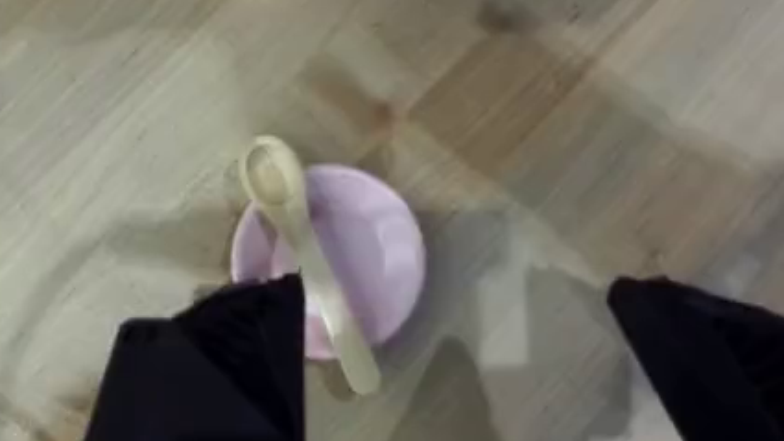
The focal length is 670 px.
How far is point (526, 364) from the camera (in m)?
0.286
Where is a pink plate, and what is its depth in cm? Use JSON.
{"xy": [362, 218], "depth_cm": 28.3}
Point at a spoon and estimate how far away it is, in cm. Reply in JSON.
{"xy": [268, 165], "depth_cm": 27.4}
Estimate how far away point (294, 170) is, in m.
0.271
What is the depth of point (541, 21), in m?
0.302
